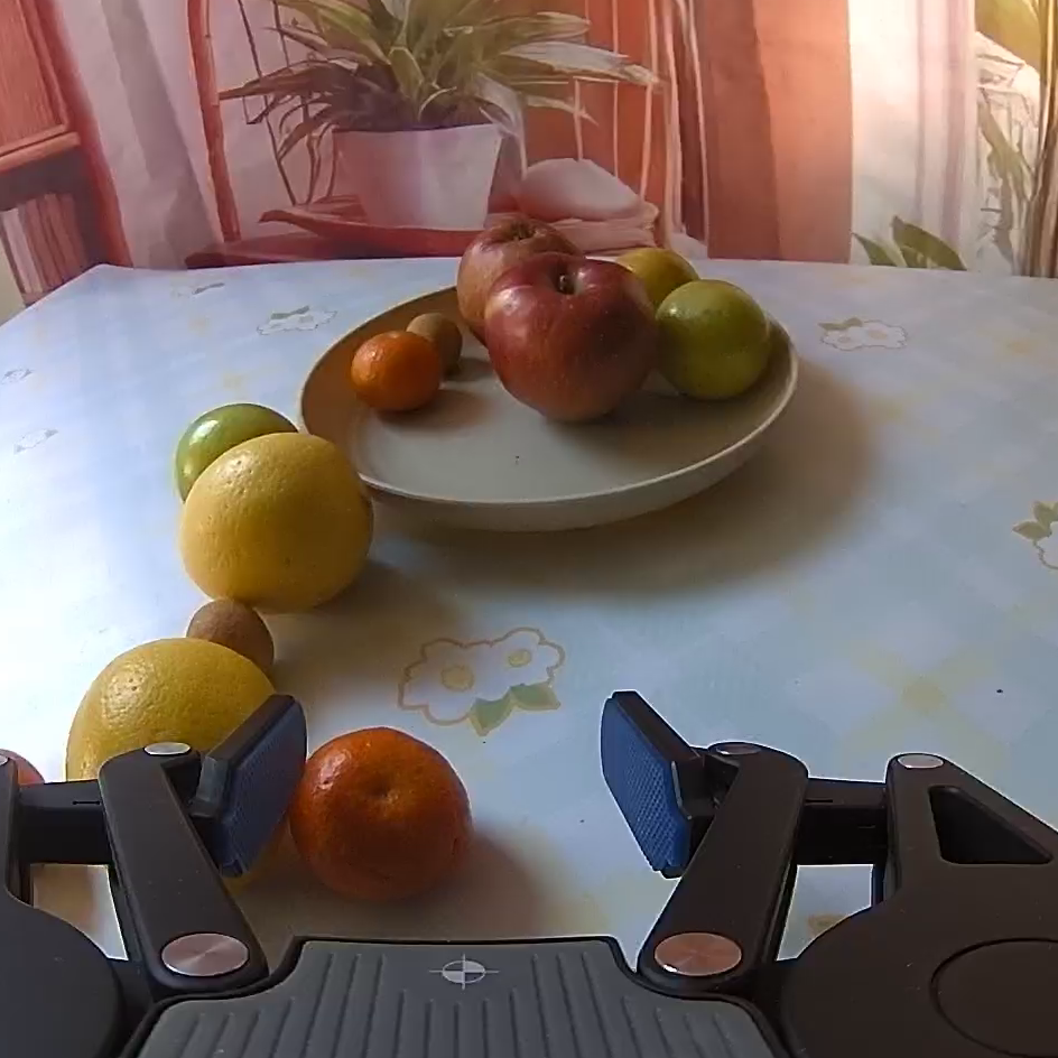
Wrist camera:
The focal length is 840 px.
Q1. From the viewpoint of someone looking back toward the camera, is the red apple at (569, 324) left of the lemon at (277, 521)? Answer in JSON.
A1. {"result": "yes"}

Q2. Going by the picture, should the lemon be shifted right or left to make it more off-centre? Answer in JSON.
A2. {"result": "left"}

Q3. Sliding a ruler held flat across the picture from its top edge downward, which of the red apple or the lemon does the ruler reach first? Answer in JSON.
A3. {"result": "the red apple"}

